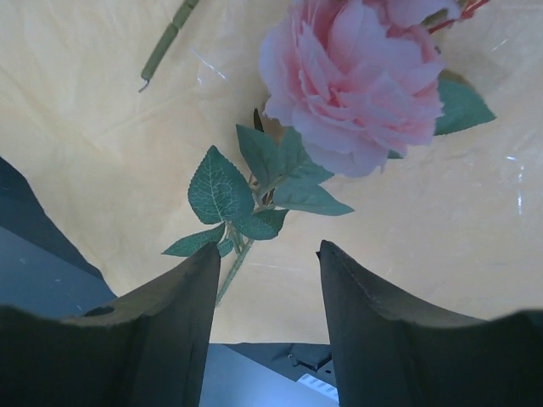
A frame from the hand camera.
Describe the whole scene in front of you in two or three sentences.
A ruffled pink flower with green leaves lies on a shiny, cream-coloured surface, with part of another pink bloom at the top edge. A leafy sprig reaches down from it towards the space between two dark gripper fingers, and a green stem end lies at the upper left. Dark and bluish areas show past the edge of the cream surface.
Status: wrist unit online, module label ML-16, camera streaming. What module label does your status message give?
Module label ML-16
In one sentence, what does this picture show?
It shows a dark two-fingered gripper over a pink flower and green leaves lying on a glossy cream-coloured surface.
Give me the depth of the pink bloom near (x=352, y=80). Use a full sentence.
In this image, the depth of the pink bloom near (x=352, y=80) is roughly 11.1 centimetres.
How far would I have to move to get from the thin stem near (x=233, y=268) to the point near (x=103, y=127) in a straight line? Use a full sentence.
A straight line from the thin stem near (x=233, y=268) to the point near (x=103, y=127) would be 15.4 centimetres long.
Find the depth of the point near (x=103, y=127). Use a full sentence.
The scene depth at the point near (x=103, y=127) is 24.5 centimetres.
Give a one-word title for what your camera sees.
Flowers
